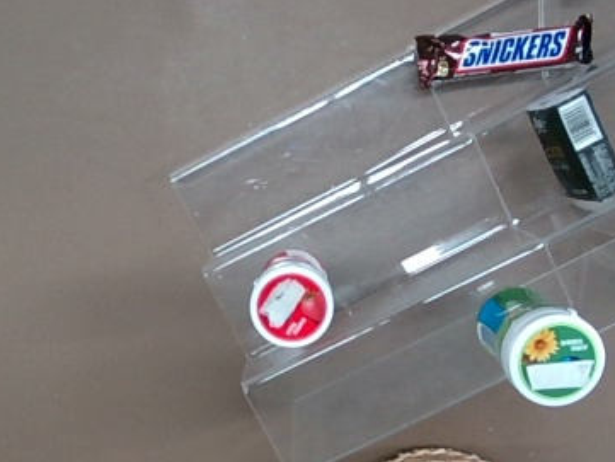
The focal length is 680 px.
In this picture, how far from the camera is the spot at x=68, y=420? about 23.7 inches
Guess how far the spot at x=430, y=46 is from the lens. about 20.5 inches
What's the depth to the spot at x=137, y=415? about 23.6 inches
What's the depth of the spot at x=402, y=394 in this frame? about 21.6 inches
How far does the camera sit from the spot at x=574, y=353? about 13.4 inches
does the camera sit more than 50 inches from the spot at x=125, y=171 no
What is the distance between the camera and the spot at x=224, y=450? about 23.8 inches
